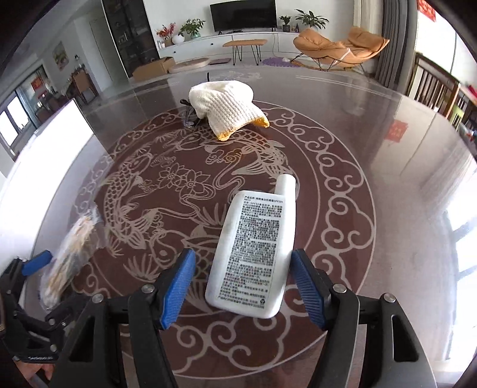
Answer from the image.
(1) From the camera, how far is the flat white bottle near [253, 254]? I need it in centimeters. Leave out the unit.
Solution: 11.4
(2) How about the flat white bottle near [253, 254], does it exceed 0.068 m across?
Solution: no
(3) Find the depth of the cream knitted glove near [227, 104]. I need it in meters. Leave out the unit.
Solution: 0.176
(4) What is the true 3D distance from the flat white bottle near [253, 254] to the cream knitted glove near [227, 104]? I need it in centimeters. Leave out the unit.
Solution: 15.3
